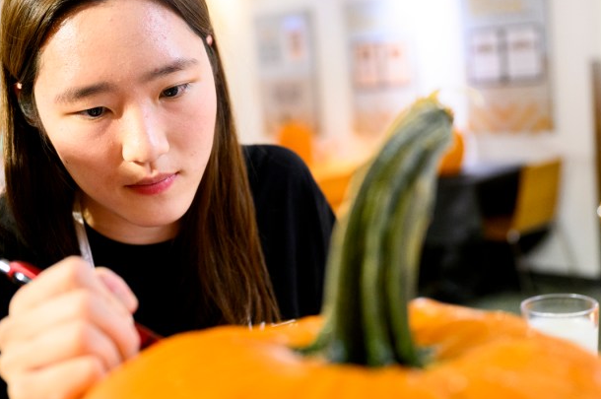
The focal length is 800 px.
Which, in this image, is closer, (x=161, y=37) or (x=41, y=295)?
(x=41, y=295)

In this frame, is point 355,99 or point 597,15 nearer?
point 597,15

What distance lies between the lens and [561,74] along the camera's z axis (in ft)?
18.3

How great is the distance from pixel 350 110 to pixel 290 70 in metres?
0.77

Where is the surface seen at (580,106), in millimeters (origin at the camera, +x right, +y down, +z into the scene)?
(1911, -633, 5540)

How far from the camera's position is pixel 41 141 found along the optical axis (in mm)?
1063

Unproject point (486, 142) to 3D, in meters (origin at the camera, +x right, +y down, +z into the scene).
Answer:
(1.40, -0.43, 6.12)

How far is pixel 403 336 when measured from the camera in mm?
411

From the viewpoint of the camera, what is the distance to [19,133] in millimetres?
1056

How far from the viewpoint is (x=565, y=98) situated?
5609 millimetres

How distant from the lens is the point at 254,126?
792cm

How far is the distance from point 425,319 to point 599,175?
5380 mm

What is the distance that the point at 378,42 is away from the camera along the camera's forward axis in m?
6.63

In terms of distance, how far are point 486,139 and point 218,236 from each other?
524 cm

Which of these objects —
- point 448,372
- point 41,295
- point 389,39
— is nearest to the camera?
point 448,372

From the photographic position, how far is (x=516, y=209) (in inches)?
214

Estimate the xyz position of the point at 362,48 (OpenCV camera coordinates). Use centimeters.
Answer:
(52, -128, 680)

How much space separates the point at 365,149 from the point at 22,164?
593 cm

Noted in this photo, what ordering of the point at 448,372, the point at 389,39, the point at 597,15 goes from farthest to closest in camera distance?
the point at 389,39, the point at 597,15, the point at 448,372

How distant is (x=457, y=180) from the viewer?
532 centimetres

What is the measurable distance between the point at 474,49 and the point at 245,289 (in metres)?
5.29

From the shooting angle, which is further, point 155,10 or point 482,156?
point 482,156

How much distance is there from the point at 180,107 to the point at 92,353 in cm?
45
